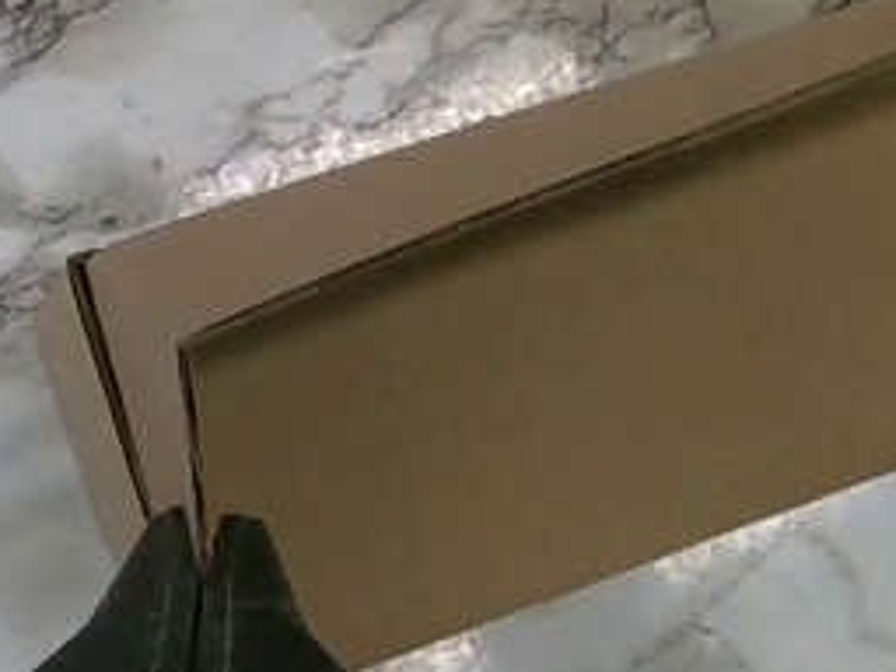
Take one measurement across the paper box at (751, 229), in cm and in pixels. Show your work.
Real size ~ 6.4 cm
Endpoints: (697, 58), (835, 492)
Size in pixels = sqrt((835 - 697)**2 + (492 - 58)**2) = 455 px
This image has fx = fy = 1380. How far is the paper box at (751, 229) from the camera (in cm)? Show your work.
Distance = focal length * real size / size in pixels = 1380 * 6.4 / 455 = 19.4 cm
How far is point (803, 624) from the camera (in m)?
0.384
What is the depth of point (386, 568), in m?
0.173
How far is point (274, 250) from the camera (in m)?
0.177
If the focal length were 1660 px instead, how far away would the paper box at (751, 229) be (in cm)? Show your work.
Distance = focal length * real size / size in pixels = 1660 * 6.4 / 455 = 23.3 cm
